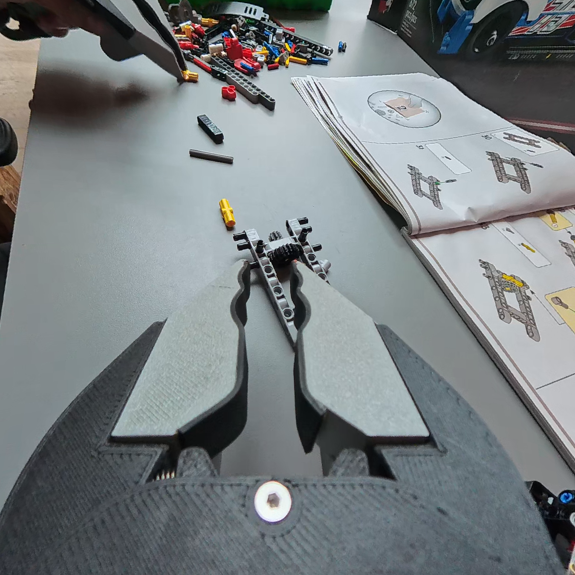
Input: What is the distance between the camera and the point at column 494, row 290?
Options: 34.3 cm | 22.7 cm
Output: 22.7 cm
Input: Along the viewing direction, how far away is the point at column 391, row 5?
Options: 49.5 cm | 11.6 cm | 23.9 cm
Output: 49.5 cm
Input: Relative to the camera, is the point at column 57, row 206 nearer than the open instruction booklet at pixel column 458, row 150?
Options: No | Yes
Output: Yes
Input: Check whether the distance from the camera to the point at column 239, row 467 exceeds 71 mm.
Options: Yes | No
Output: Yes
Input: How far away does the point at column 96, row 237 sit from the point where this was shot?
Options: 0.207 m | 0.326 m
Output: 0.207 m
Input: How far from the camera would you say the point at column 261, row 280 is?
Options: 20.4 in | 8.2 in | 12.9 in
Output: 8.2 in
